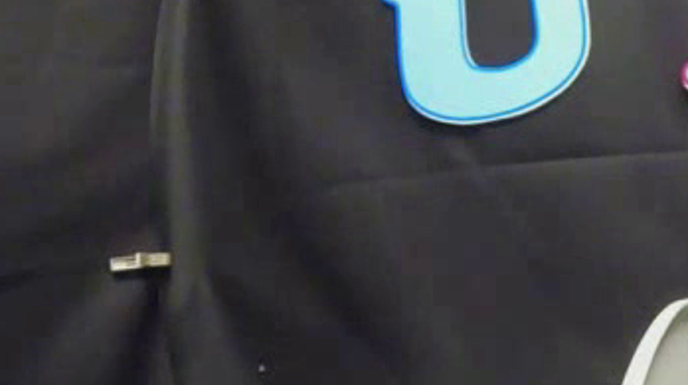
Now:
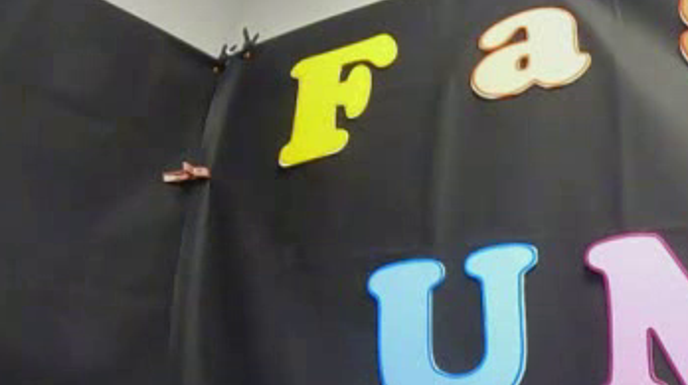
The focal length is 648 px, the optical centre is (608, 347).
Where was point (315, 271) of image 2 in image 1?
out of view
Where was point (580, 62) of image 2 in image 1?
out of view
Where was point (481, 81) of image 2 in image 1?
out of view
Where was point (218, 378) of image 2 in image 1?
[209, 140]
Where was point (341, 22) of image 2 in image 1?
out of view
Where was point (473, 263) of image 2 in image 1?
out of view
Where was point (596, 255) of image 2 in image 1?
out of view
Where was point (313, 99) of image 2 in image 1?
out of view
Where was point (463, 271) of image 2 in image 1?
out of view
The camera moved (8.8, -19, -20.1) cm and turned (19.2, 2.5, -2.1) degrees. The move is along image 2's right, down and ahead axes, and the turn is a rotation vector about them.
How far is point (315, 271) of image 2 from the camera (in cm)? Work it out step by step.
In image 1: out of view, so can't triangulate
Depth ≈ 116.1 cm
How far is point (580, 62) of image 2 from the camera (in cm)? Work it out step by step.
In image 1: out of view, so can't triangulate
Depth ≈ 117.0 cm
